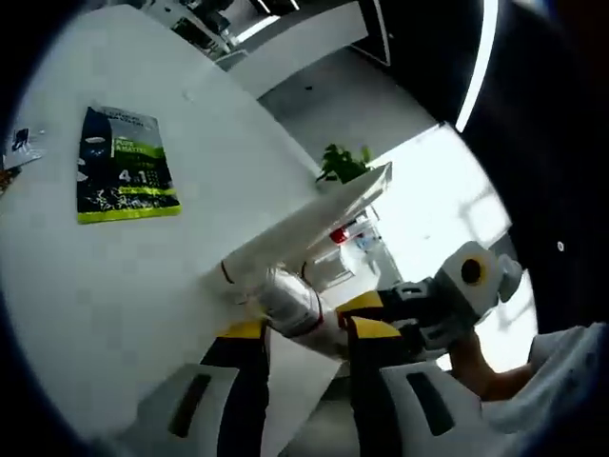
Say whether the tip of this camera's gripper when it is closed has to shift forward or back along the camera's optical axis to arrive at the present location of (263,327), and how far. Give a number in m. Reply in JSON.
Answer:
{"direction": "back", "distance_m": 0.025}

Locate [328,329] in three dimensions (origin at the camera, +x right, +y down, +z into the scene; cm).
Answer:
(1.2, 6.0, 11.0)

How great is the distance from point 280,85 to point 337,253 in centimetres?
389.6

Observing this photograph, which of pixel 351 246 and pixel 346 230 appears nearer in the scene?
pixel 346 230

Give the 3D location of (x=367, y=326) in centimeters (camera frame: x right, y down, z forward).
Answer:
(3.1, 5.1, 9.4)

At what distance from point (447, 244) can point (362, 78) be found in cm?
280.8

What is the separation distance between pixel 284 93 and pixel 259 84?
30.82 inches

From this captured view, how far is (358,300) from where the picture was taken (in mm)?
158

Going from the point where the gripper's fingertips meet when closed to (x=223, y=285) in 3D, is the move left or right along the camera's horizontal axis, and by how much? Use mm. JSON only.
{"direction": "left", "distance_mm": 75}

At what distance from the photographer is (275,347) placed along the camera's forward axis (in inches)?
8.15

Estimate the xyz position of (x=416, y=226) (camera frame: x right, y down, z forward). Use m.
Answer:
(1.331, -0.033, 2.245)

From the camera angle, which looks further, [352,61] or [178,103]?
[352,61]

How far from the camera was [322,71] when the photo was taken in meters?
2.746

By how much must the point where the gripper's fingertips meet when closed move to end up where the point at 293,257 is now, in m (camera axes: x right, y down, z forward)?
(-0.010, -0.027, 0.038)

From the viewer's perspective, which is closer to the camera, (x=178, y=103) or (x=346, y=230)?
(x=346, y=230)

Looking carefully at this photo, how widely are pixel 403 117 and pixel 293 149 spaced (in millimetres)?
2181

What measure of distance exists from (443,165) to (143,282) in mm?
2921

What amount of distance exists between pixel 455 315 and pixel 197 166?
0.367 meters

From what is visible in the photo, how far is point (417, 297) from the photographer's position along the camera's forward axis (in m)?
0.168

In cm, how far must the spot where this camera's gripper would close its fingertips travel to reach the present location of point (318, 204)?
6.8

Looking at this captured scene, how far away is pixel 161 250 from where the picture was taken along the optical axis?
14.5 cm

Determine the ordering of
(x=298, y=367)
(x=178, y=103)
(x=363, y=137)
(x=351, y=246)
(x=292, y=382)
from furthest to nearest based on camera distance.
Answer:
(x=363, y=137) > (x=351, y=246) > (x=178, y=103) > (x=298, y=367) > (x=292, y=382)

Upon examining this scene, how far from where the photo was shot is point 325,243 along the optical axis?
17.9cm

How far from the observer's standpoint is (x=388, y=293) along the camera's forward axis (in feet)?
0.555

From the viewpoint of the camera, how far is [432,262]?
7.032 feet

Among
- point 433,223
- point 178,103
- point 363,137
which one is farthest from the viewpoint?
point 363,137

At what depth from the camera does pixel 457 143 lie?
6.749 ft
